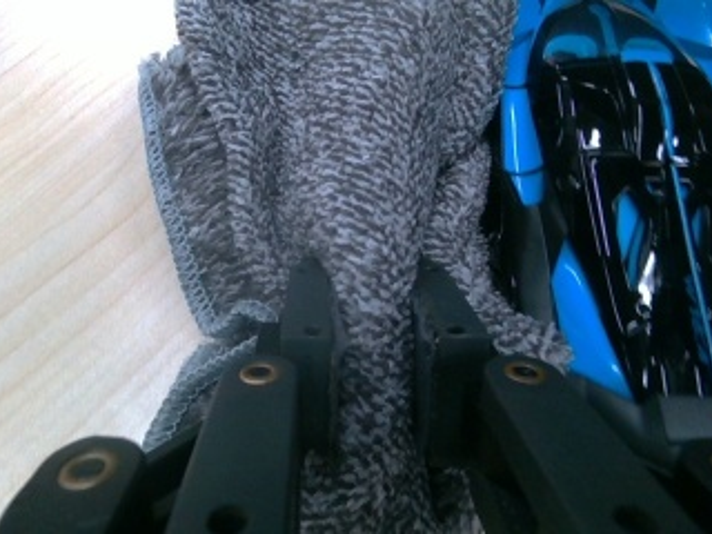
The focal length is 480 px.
The estimated depth of the grey looped terry cloth at 337,143 from the camera is three inches.
The depth of the spot at 334,214 is three inches.
Measured from the camera, the spot at 397,208 is three inches away.
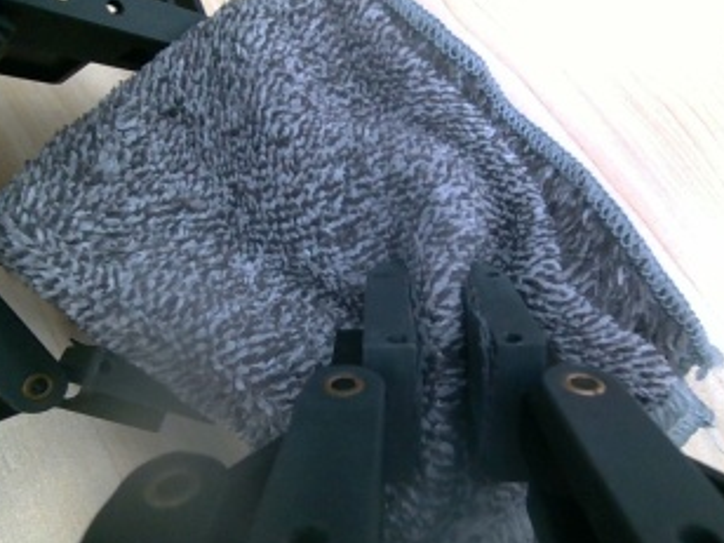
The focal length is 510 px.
The estimated depth of the spot at 313,212 from the camera is four inches.
The depth of the cloth at 245,215 is four inches.
Measured from the camera, the spot at 12,457 is five inches away.
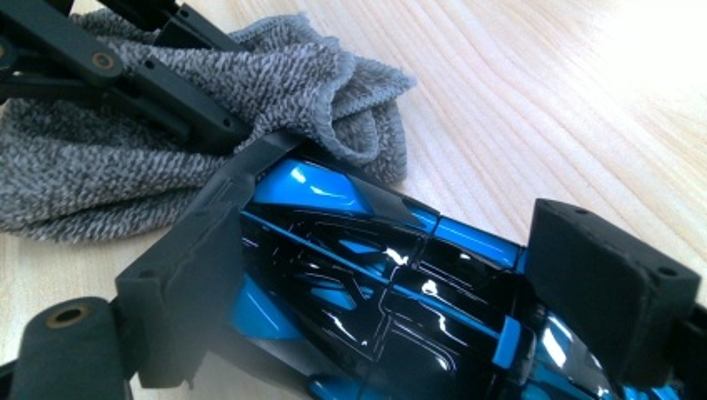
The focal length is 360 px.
The estimated depth of the spot at 519,55 from the camera is seven inches.
The depth of the cloth at 250,75 is five inches.
Measured from the camera, the spot at 239,114 is five inches away.
